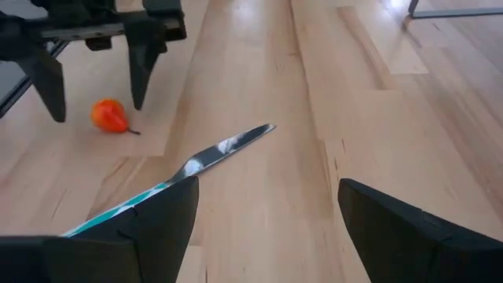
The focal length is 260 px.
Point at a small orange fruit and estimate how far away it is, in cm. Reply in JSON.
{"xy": [108, 118], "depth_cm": 24.0}
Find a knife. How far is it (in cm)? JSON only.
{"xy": [217, 152], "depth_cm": 22.5}
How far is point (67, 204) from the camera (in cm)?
20.3
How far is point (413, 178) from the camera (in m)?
0.20
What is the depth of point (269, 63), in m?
0.31
